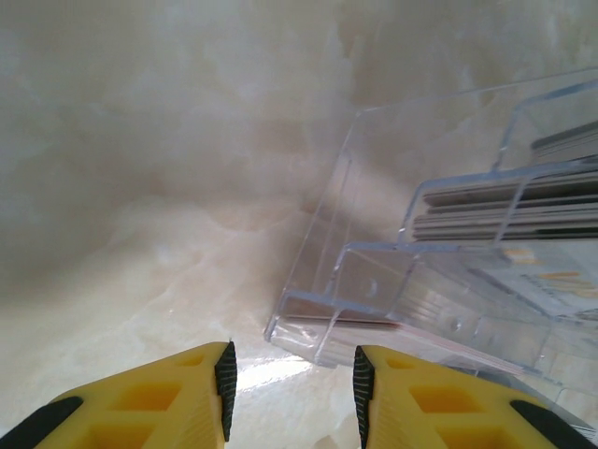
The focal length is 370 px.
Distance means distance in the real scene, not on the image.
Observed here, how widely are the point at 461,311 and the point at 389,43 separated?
150 millimetres

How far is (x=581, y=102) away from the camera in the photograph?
0.249m

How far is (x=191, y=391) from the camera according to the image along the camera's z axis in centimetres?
6.7

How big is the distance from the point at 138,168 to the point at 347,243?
8.9cm

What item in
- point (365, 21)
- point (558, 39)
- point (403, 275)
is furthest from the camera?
point (558, 39)

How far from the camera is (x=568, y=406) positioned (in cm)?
31.8

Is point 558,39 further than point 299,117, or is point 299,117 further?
point 558,39

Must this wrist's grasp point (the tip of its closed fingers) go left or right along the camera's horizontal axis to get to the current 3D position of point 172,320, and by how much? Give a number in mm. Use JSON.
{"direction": "left", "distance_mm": 42}

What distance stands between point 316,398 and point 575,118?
0.825 ft

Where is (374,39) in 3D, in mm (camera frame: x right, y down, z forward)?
(34, -78, 152)

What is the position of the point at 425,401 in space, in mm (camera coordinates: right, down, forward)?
(26, 34, 72)

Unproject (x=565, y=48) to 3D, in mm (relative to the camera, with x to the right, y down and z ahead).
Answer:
(172, -113, 230)

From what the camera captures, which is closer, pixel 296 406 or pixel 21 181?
pixel 21 181

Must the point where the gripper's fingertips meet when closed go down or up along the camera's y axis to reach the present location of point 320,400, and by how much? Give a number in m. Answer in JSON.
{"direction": "down", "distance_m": 0.045}

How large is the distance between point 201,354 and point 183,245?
1.95 inches

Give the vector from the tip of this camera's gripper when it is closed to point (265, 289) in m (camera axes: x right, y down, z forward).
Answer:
(-0.011, -0.010, 0.050)

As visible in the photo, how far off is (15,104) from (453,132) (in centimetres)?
18.0

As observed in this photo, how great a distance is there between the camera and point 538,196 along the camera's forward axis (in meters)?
0.089

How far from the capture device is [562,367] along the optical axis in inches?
11.74

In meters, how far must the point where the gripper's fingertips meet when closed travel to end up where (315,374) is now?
0.076

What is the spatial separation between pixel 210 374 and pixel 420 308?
14.6cm

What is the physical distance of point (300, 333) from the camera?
0.155 meters

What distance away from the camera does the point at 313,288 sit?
15.5 centimetres

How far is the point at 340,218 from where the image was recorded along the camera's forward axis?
0.157m

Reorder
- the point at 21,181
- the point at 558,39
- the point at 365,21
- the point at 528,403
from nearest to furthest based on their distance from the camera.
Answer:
the point at 528,403 → the point at 21,181 → the point at 365,21 → the point at 558,39

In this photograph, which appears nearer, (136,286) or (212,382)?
(212,382)

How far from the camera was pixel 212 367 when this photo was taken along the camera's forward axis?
7.7cm
